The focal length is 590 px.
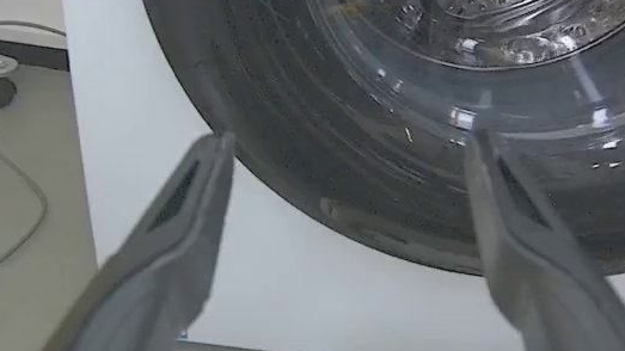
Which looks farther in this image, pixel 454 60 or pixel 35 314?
pixel 35 314

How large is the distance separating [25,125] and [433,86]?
713mm

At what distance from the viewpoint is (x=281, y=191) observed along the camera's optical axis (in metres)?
0.439

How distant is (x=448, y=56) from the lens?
0.444 meters

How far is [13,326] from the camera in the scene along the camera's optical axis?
65.3 cm

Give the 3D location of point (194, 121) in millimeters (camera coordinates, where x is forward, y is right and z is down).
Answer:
(445, -88, -41)

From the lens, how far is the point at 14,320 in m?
0.660

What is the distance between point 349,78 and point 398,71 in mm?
43

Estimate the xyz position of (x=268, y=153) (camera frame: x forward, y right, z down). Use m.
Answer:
(0.417, -0.031, -0.015)

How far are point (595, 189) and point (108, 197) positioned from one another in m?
0.384

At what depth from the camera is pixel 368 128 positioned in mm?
424

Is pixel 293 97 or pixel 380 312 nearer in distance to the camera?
pixel 293 97

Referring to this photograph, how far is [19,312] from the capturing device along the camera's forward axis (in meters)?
0.667

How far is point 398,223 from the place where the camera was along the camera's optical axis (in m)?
0.450

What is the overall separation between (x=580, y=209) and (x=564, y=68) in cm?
11.1

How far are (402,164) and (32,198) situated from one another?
0.567 m

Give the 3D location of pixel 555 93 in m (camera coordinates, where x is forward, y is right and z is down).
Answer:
(0.438, 0.187, -0.062)

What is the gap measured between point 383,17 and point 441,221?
0.160 m

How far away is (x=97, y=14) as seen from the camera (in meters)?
0.399

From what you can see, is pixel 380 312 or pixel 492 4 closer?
pixel 492 4

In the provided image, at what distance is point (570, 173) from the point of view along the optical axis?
42.0 cm
